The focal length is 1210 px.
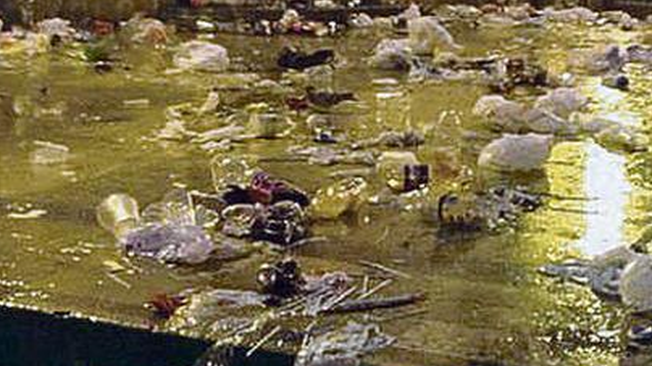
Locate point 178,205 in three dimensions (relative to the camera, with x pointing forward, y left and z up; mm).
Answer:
(3668, 434, -67)

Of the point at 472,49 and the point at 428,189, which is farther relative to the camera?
the point at 472,49

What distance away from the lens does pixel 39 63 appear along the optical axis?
834cm

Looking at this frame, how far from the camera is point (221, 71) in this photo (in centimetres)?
806

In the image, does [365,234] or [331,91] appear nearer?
[365,234]

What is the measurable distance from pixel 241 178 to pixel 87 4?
23.2 ft

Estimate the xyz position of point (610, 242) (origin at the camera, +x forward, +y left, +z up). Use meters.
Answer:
(3.52, -0.84, -0.18)

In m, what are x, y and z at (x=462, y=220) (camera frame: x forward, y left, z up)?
(3.78, -0.43, -0.12)

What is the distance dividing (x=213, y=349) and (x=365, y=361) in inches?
13.6

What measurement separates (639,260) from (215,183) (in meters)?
1.79

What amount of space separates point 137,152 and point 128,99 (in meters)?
1.73

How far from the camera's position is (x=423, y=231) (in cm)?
370

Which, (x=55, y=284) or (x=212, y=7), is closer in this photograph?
(x=55, y=284)

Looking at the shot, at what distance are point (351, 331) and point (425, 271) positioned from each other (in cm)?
61

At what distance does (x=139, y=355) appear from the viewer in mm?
2732

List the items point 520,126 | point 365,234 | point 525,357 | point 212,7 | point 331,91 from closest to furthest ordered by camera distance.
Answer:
point 525,357
point 365,234
point 520,126
point 331,91
point 212,7

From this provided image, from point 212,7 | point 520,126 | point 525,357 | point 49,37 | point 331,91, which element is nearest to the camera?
point 525,357

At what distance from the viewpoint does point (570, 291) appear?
9.97 feet

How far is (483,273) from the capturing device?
321 centimetres

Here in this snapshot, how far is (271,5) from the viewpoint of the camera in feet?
40.8

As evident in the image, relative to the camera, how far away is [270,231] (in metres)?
3.58

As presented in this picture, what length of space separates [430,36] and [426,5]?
7438 millimetres

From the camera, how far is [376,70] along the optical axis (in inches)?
329
